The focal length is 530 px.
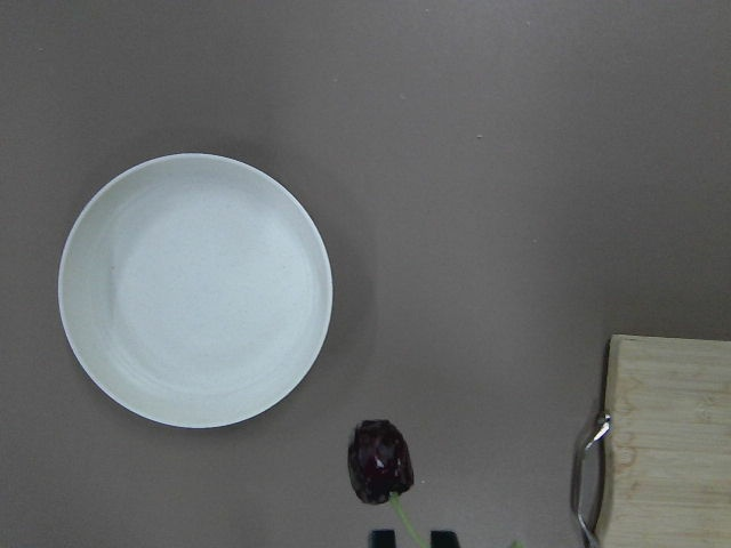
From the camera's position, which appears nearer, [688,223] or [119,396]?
[119,396]

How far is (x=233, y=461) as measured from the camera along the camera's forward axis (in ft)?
1.409

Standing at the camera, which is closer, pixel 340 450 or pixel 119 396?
pixel 119 396

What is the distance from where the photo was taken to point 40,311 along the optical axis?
1.383ft

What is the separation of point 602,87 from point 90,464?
0.511 meters

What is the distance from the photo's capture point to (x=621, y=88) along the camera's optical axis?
16.74 inches

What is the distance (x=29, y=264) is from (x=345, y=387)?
270 millimetres

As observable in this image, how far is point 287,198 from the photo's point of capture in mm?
397

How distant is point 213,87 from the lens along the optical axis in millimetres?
414

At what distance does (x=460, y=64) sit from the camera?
420mm

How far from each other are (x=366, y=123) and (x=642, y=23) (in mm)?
236

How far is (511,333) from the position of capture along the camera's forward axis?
0.430 meters

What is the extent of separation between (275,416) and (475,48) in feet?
1.095

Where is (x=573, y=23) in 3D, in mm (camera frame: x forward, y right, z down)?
(422, 164, -200)

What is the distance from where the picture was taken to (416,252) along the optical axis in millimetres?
426

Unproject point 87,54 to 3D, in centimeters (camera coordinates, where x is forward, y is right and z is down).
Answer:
(41.2, -21.8, -17.2)

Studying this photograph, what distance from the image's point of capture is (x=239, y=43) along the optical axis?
412 millimetres

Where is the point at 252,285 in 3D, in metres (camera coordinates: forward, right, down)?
(0.416, -0.090, 0.009)

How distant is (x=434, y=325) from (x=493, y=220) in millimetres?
97

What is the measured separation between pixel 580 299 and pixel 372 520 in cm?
24.7

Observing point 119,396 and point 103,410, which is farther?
point 103,410
